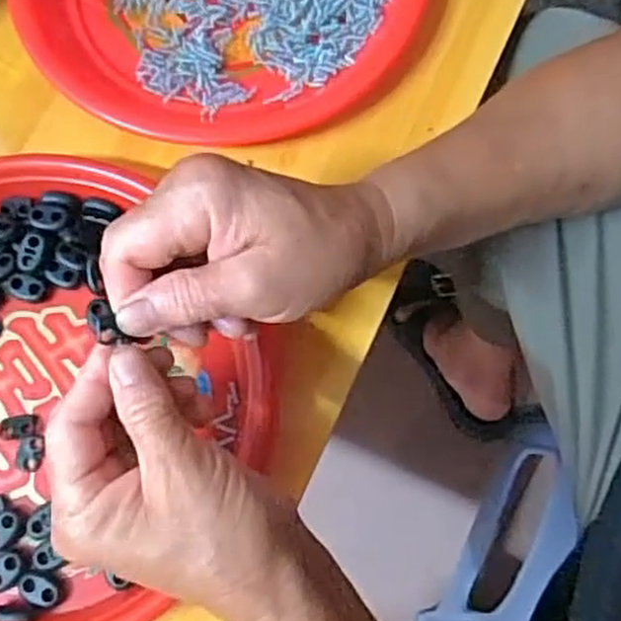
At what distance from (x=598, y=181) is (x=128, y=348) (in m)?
0.229

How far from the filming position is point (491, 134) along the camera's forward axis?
0.333 metres

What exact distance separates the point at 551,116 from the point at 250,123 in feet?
0.511

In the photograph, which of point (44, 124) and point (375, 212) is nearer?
point (375, 212)

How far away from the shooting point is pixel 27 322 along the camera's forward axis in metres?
0.378

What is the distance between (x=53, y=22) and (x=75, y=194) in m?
0.106

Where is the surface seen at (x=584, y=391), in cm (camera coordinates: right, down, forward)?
(16.1, 4.8, 44.2)

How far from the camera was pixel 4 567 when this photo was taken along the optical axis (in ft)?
1.115

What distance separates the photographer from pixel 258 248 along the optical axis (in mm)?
267

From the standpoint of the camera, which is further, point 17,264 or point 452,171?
point 17,264

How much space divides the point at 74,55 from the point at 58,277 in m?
0.127

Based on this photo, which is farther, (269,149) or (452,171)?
(269,149)

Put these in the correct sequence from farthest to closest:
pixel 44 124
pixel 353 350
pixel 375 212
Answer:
pixel 44 124, pixel 353 350, pixel 375 212

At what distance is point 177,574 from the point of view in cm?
25.0

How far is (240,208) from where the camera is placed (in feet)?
0.870

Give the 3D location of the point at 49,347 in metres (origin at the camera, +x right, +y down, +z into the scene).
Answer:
(-0.134, 0.019, 0.374)

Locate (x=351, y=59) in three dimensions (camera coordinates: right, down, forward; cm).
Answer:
(2.2, -13.8, 41.4)

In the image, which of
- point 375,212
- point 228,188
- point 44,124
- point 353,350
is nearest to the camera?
point 228,188

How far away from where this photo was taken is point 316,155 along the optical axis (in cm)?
40.9

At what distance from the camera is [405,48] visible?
0.419 m

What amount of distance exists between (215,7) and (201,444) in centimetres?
27.7

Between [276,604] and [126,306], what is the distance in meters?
0.121

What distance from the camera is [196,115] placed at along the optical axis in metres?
0.409
